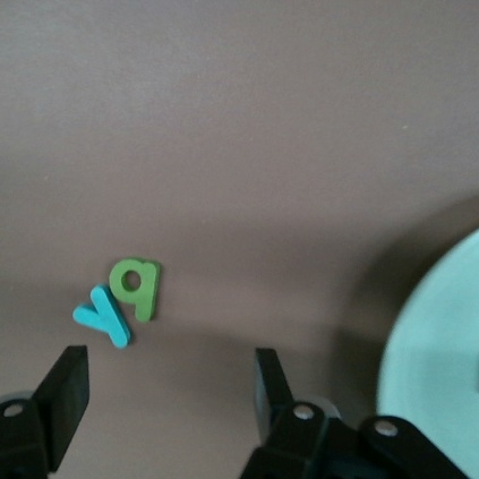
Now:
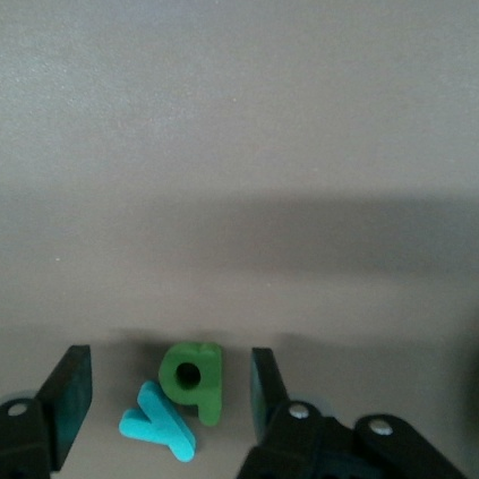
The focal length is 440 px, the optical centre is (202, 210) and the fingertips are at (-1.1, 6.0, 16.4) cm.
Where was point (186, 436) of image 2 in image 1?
[123, 328]
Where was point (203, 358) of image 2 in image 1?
[145, 269]
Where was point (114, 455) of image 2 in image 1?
[66, 335]
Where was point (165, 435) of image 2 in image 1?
[107, 325]
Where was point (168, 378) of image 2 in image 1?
[116, 280]
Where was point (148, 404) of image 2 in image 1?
[98, 300]
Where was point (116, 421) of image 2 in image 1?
[71, 310]
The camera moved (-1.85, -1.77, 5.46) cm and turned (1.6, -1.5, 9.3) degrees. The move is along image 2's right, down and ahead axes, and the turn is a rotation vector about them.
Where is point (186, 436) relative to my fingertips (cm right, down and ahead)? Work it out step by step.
In image 1: (123, 328)
Lens distortion: small
Corrected for the turn = (123, 328) rotated by (-1.6, 1.5, -9.3) degrees = (155, 351)
Shift in y = 351 − 436 = -85 px
Pixels from centre = 351 − 210 = 141 px
Depth = (focal length × move down − pixels from centre × move ahead) / shift = (440 × (-1.77) − 141 × 5.46) / (-85) = (-778.8 − 769.86) / (-85) = -1548.66 / (-85) = 18.2 cm
Right of the camera ≈ -0.7 cm
Down from the camera ≈ 9.5 cm
From the fingertips = (right, down, depth) − fingertips = (-0.7, 9.5, 18.2) − (-1.1, 6.0, 16.4) = (0.4, 3.5, 1.8) cm
Would the fingertips close on that exact spot? no
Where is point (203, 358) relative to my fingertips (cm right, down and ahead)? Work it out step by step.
In image 1: (145, 269)
Lens distortion: small
Corrected for the turn = (145, 269) rotated by (-1.6, 1.5, -9.3) degrees = (168, 289)
Shift in y = 289 − 358 = -69 px
Pixels from centre = 289 − 210 = 79 px
Depth = (focal length × move down − pixels from centre × move ahead) / shift = (440 × (-1.77) − 79 × 5.46) / (-69) = (-778.8 − 431.34) / (-69) = -1210.14 / (-69) = 17.5 cm
Right of the camera = (x − centre x) × depth / focal length = (203 − 202) × 17.5 / 440 = 0.0 cm
Down from the camera = (y − centre y) × depth / focal length = (358 − 210) × 17.5 / 440 = 5.9 cm
From the fingertips = (right, down, depth) − fingertips = (0.0, 5.9, 17.5) − (-1.1, 6.0, 16.4) = (1.1, -0.1, 1.1) cm
Would the fingertips close on that exact spot? maybe
